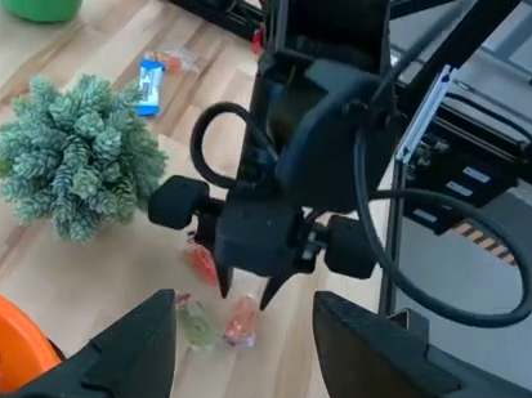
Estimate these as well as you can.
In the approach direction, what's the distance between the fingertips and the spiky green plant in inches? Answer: 8.3
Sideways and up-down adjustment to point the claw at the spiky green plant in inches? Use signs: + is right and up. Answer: (-4.2, 0.1)
